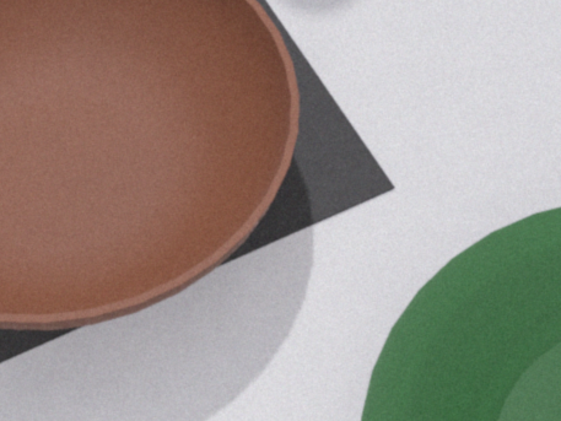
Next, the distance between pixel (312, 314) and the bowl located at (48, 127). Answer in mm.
Roughly 131 millimetres.

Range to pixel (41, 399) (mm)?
Close to 593 millimetres.

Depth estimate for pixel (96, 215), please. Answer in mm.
Depth: 631 millimetres.

